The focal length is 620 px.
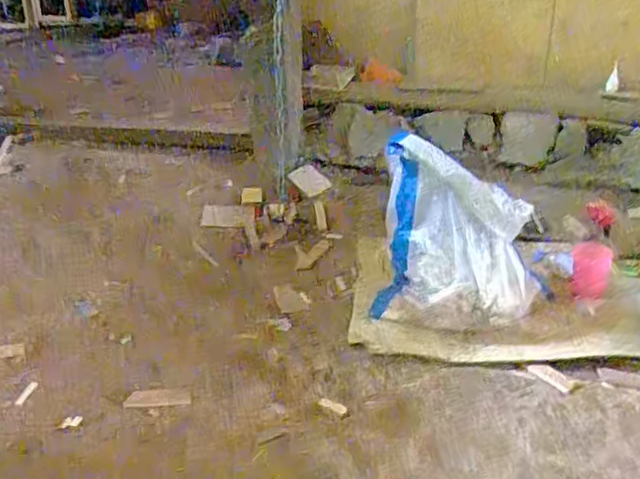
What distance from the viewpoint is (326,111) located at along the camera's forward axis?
1765 millimetres

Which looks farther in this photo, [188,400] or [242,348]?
[242,348]

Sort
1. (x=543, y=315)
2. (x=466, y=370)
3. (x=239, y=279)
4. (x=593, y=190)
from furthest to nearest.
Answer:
(x=593, y=190) → (x=239, y=279) → (x=543, y=315) → (x=466, y=370)

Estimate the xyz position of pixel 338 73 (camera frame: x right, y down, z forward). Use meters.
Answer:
(0.048, -0.437, 1.618)

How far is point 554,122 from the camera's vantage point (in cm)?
175.9

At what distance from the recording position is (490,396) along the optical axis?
102.1cm

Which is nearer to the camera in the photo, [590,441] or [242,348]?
[590,441]

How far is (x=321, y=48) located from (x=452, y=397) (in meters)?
0.87

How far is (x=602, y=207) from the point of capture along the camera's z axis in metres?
1.59

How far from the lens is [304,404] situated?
1068mm

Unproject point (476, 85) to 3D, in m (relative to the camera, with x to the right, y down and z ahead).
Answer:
(0.453, -0.446, 1.784)

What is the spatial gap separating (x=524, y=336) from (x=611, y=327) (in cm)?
16.2

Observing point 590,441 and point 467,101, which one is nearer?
point 590,441

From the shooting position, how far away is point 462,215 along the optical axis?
114.3cm

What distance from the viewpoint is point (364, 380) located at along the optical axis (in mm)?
1083

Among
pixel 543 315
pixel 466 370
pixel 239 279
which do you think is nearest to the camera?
pixel 466 370

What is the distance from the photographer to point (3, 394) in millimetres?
1148

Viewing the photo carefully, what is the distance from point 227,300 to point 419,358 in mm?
456

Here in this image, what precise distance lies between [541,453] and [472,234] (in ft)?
1.30

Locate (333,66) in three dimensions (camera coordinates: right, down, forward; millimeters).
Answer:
(33, -440, 1563)

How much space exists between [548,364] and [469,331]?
0.487ft

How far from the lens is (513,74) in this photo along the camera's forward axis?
5.808ft

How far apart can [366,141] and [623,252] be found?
0.76m
